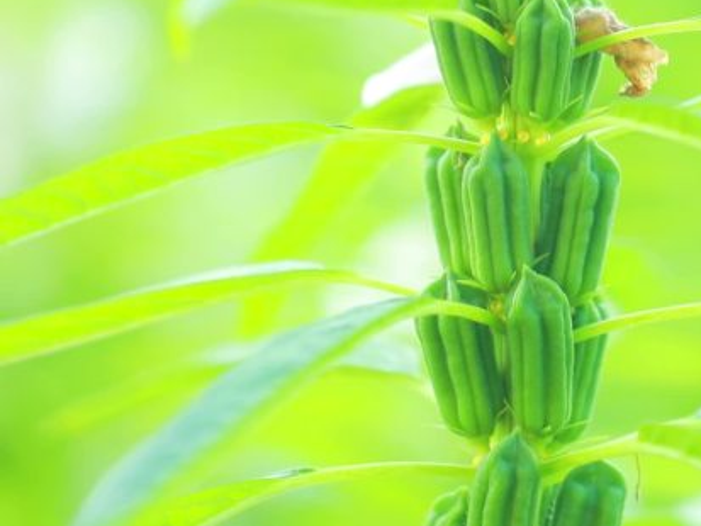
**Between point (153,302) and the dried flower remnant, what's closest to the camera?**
point (153,302)

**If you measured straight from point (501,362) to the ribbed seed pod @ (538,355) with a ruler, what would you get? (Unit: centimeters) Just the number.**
1.4

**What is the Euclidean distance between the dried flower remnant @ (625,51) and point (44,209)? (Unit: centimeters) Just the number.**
10.7

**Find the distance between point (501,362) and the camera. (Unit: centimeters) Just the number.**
41.2

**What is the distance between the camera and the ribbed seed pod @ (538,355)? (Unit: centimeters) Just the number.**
40.0

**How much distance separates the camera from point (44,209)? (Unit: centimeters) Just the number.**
38.6

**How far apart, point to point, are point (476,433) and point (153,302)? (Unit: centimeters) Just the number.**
6.5

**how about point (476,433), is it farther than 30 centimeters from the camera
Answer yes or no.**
Yes

